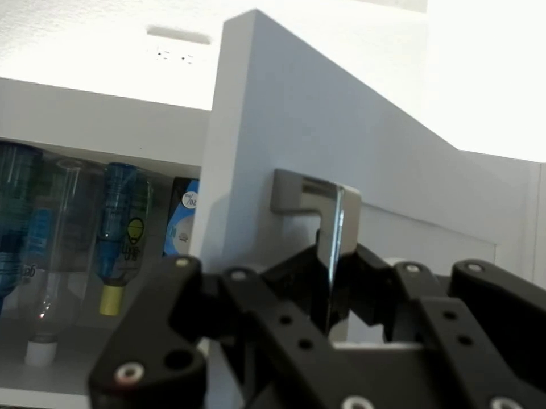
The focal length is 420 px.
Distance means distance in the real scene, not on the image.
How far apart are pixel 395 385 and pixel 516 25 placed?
0.61 m

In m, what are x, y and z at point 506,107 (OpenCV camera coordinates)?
(0.295, -0.124, 0.548)

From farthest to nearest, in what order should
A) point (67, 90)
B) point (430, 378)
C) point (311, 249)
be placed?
point (67, 90), point (311, 249), point (430, 378)

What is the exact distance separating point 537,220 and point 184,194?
0.39 m

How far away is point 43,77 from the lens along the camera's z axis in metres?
0.70

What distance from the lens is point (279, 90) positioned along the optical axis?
0.562ft

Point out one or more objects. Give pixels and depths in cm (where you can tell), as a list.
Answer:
- open cabinet door [327,130]: 19.3 cm
- yellow-capped bottle [119,228]: 48.3 cm
- white-capped clear bottle [60,250]
- blue bottle [0,228]: 40.4 cm
- cabinet shelf [70,108]: 39.5 cm
- blue-and-black box [183,213]

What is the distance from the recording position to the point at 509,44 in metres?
0.56

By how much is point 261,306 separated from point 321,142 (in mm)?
101

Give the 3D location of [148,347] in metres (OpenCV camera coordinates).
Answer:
(-0.028, 0.032, 0.091)

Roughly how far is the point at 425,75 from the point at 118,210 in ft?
1.97

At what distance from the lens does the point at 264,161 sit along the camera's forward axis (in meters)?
0.17

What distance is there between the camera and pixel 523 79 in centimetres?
52.5

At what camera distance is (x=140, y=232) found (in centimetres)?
53.6

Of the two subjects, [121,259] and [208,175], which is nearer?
[208,175]

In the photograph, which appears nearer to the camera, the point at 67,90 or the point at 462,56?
the point at 67,90

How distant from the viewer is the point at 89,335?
596 millimetres

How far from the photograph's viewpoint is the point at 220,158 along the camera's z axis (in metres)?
0.16
